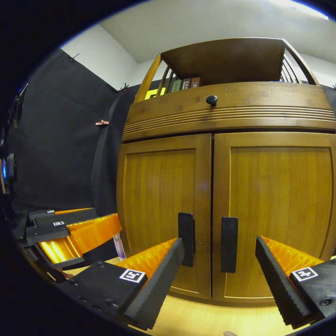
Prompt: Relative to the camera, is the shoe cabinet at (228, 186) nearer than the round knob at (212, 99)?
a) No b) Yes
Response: b

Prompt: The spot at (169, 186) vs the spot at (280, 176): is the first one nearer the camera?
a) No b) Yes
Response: a

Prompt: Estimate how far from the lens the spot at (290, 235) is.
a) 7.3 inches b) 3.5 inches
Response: a

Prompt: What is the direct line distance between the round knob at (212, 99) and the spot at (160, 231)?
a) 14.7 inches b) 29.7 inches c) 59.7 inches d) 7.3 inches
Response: a

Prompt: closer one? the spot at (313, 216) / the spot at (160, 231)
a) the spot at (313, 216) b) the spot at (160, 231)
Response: a

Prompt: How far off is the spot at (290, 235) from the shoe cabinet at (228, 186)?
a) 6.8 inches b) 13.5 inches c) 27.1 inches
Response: a

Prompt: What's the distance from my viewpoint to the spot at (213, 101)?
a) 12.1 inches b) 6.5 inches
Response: a

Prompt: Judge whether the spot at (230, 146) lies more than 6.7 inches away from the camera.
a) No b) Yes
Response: b

